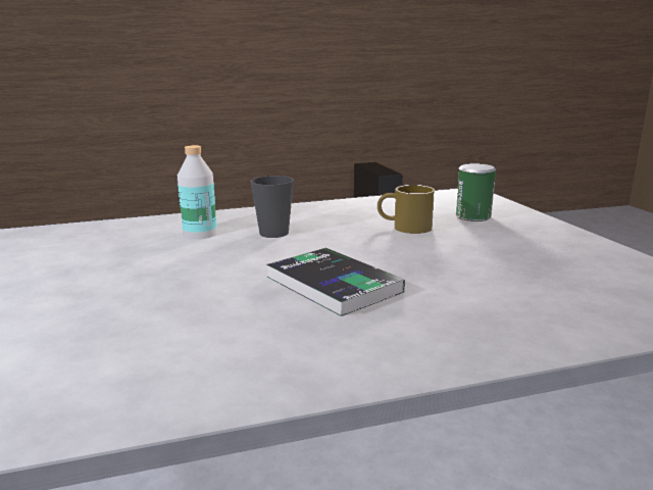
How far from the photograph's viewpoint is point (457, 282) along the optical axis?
2.855 feet

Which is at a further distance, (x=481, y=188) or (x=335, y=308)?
(x=481, y=188)

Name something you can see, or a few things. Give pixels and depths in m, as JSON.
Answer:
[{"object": "bottle", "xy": [197, 196], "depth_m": 1.047}, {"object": "cup", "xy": [272, 204], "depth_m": 1.050}, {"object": "can", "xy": [475, 192], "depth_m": 1.151}, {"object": "book", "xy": [336, 281], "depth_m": 0.819}]

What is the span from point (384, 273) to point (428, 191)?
1.120ft

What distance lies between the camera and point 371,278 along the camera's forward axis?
83.0cm

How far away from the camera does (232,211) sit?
1261 mm

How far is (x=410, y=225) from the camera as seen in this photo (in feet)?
3.595

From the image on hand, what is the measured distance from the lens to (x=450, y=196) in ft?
4.519

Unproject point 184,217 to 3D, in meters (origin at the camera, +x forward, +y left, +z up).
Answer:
(1.069, 0.279, 0.053)

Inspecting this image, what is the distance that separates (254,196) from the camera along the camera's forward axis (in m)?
1.062

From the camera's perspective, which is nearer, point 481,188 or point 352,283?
point 352,283

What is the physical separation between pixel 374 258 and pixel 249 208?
427 mm

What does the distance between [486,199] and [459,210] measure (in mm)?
59

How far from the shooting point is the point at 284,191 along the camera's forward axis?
1.047 meters

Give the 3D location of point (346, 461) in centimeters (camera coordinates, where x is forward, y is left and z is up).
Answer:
(183.0, -6.6, -72.0)

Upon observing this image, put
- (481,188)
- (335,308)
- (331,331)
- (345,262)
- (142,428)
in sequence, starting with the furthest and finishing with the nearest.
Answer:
1. (481,188)
2. (345,262)
3. (335,308)
4. (331,331)
5. (142,428)

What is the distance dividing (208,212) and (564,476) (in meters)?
1.454

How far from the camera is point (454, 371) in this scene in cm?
63.0
